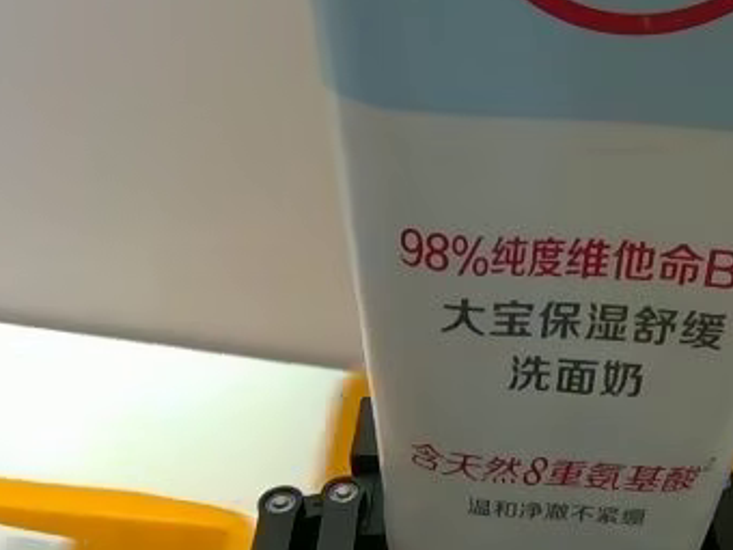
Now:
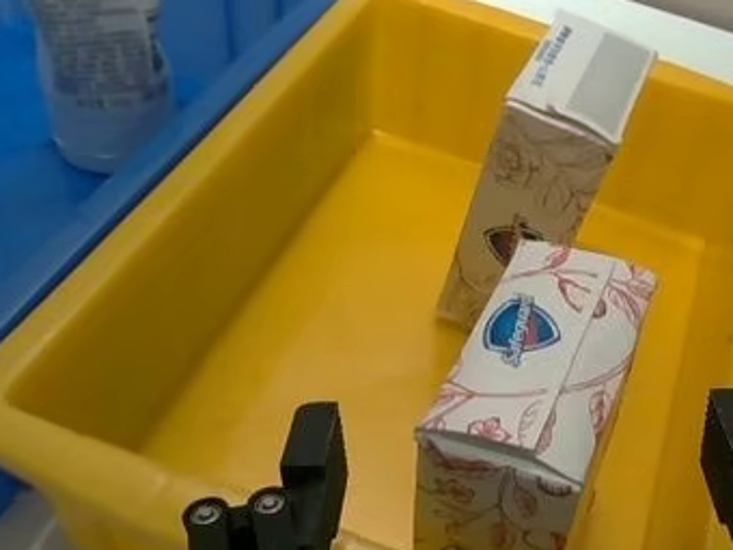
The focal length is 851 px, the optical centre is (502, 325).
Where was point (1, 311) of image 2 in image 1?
out of view
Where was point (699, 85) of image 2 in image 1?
[161, 518]
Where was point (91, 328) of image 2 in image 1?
out of view
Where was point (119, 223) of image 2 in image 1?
out of view
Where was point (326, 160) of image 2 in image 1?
out of view
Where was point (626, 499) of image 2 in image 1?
out of view
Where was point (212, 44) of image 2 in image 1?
out of view
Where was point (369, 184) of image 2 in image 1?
out of view
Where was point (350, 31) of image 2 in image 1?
out of view
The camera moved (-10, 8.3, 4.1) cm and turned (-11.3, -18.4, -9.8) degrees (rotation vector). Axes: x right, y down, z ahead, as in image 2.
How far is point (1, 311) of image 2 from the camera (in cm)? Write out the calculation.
In image 1: out of view, so can't triangulate
Depth by eye ≈ 20.3 cm
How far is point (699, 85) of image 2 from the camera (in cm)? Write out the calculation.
In image 1: (161, 518)
Lens distortion: small
Without the rotation = (161, 518) rotated by (11.3, 18.4, 9.8) degrees = (443, 306)
Shift in x = 443 - 699 = -256 px
Pixels from centre = 443 - 502 = -59 px
Depth = (focal length * move right - pixels from centre * move ahead) / shift = (851 * (-10) - (-59) * 4.1) / (-256) = (-8510 - (-241.9)) / (-256) = -8268.1 / (-256) = 32.3 cm
